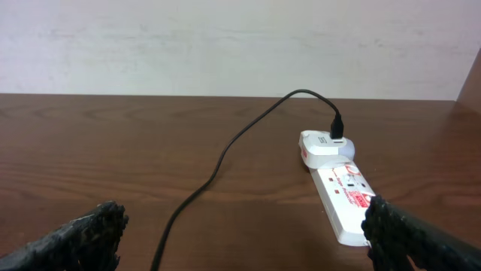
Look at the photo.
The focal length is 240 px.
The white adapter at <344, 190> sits 25 cm from the gripper's fingertips.
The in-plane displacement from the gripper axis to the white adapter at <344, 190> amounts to 13 cm to the right and 12 cm down.
